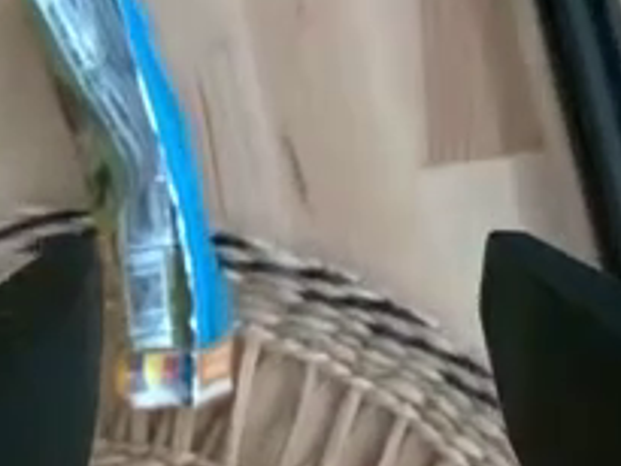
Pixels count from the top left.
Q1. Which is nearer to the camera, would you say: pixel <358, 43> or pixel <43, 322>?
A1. pixel <43, 322>

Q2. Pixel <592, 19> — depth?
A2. 0.32m

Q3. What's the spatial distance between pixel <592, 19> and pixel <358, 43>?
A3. 0.08m

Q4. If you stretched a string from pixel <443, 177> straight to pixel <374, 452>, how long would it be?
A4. 0.09m

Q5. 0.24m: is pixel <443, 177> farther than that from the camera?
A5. yes

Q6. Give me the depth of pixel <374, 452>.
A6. 0.30m

